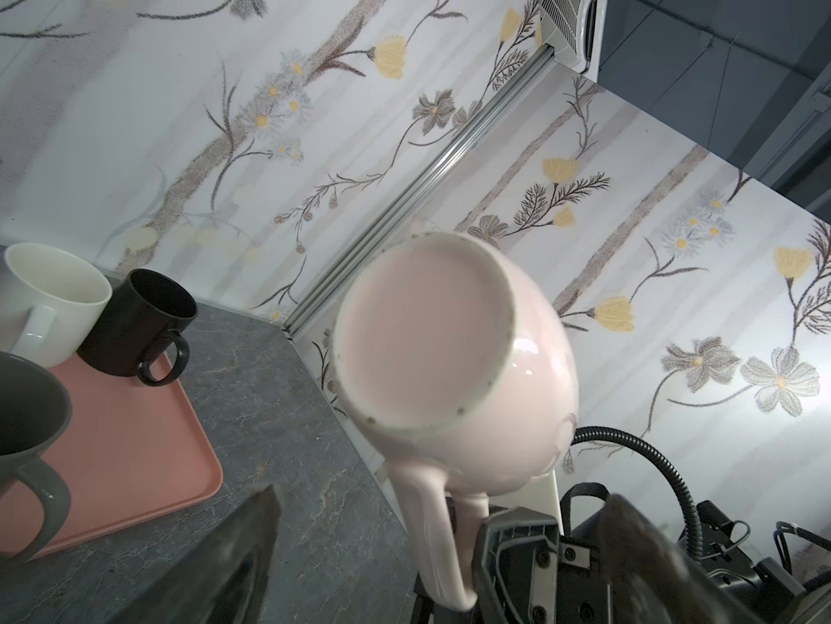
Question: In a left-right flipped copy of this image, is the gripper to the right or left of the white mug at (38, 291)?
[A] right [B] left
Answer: [B] left

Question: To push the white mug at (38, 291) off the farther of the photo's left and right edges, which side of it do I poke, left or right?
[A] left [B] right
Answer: [A] left

